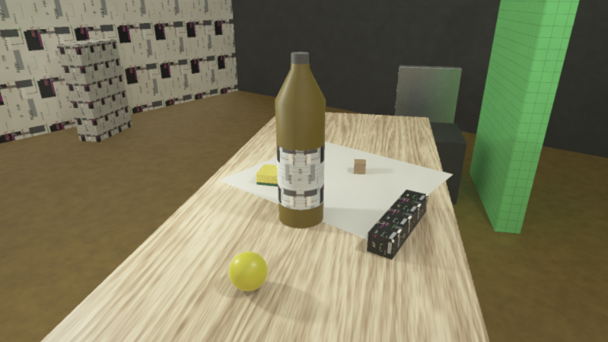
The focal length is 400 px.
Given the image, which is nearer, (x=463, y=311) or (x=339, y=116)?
(x=463, y=311)

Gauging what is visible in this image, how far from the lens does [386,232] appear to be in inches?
25.89

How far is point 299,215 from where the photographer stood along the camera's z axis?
0.736 m

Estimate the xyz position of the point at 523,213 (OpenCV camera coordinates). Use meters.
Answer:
(1.052, 0.204, 1.897)

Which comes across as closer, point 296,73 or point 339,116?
point 296,73

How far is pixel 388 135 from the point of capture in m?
1.265

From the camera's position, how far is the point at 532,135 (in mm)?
1753

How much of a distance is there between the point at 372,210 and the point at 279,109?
0.955 feet

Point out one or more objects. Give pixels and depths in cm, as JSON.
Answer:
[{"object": "ball", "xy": [248, 271], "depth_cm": 55.7}, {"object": "block", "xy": [359, 166], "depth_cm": 97.2}, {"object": "box", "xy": [396, 224], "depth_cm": 68.2}, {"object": "bottle", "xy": [300, 146], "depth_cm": 68.4}]

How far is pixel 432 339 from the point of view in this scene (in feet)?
1.641

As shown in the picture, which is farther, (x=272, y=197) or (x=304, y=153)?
(x=272, y=197)

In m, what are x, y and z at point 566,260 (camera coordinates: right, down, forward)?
(1.163, 0.394, 1.745)

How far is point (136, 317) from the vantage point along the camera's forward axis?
540 millimetres

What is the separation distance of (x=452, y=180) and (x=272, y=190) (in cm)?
155.4

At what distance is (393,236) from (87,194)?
87.78 inches

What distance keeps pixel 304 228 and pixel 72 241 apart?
5.297 feet

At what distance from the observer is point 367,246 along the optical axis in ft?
2.202

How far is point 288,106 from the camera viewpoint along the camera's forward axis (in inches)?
26.01
